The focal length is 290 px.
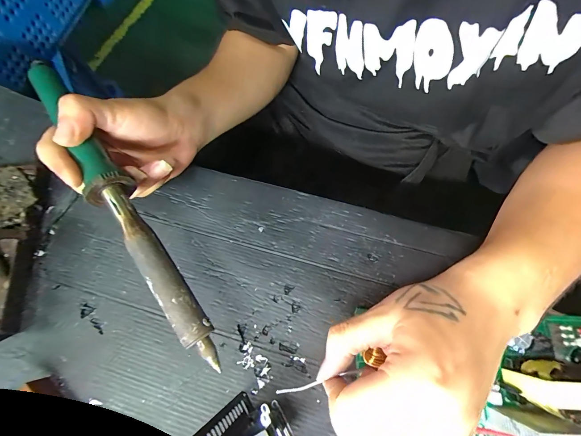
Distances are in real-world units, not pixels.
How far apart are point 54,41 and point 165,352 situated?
1.897ft

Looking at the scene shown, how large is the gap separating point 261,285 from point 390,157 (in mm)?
241

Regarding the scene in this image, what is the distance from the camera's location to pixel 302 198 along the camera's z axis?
11.21 inches

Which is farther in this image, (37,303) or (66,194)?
(66,194)

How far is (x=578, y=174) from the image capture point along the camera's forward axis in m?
0.217

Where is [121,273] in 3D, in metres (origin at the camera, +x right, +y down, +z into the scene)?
(-0.157, 0.052, 0.269)

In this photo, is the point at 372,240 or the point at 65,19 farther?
the point at 65,19

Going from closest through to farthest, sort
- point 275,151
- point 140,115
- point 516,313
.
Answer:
point 516,313 < point 140,115 < point 275,151

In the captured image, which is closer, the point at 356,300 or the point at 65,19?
the point at 356,300

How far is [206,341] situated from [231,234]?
11.8 centimetres

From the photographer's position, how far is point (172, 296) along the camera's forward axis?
176 mm

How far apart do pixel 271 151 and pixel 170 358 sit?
0.981 feet

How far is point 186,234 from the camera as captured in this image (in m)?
0.279

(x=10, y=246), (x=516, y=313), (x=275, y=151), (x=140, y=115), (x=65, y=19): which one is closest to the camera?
(x=516, y=313)

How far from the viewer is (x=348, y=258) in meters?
0.266

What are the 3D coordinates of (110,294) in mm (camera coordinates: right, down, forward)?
(-164, 70, 264)

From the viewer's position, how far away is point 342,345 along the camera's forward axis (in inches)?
7.07

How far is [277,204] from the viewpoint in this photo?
28.3 cm

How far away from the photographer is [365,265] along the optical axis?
26.4 centimetres

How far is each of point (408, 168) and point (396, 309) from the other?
25.2 centimetres

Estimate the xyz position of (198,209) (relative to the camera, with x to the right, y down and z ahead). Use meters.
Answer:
(-0.091, -0.008, 0.286)

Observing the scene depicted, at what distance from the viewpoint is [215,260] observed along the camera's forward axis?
270mm

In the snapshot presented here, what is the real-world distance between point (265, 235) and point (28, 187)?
0.238 metres
